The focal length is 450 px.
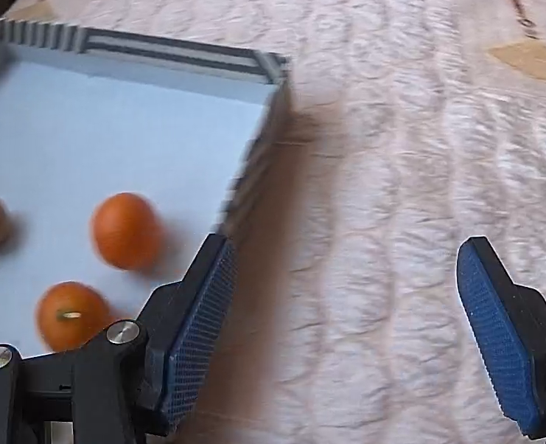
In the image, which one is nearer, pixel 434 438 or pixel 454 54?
pixel 434 438

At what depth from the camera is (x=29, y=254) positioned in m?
0.20

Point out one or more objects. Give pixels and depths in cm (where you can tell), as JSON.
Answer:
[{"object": "striped-rim tray", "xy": [270, 84]}, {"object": "pink quilted mattress", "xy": [410, 113], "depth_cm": 22.7}]

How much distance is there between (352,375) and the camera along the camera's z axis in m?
0.17

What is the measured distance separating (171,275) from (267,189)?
0.196 feet

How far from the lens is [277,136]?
0.21 metres

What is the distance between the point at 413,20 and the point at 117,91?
7.59 inches

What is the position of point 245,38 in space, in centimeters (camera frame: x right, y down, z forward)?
(-1.9, -11.2, 26.4)

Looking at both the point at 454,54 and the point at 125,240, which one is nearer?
the point at 125,240

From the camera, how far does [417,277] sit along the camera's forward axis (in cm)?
18.4

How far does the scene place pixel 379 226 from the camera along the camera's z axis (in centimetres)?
19.7

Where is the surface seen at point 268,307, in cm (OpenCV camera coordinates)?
(-0.2, 3.5, 18.4)

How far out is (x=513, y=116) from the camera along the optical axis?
0.720ft

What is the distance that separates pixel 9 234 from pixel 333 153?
173 millimetres

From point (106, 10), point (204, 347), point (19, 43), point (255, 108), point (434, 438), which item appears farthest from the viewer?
point (106, 10)

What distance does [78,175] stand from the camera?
8.72 inches

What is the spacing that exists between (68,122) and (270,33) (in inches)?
5.33

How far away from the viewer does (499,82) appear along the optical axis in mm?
234
